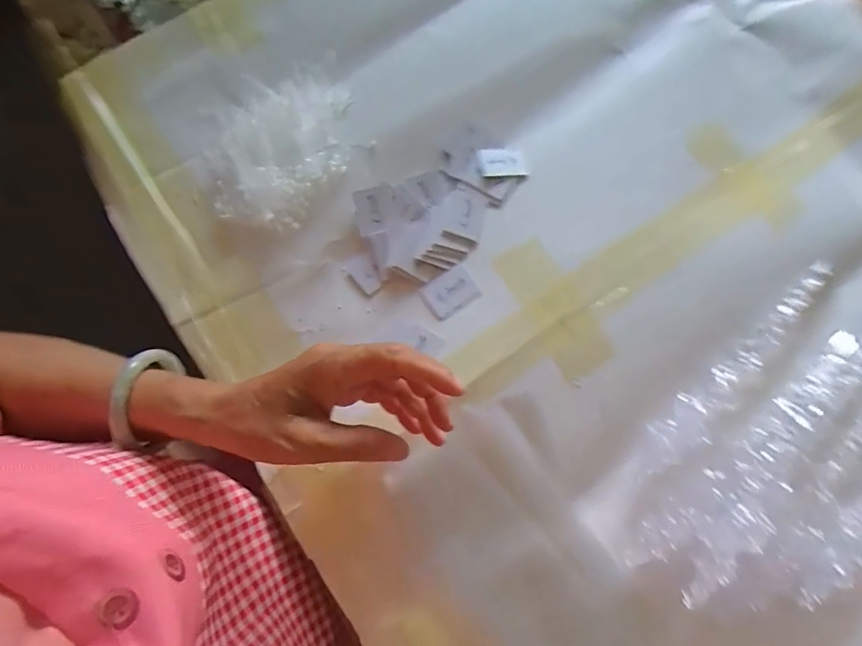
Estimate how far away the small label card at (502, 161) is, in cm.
42.5
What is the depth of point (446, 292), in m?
0.391
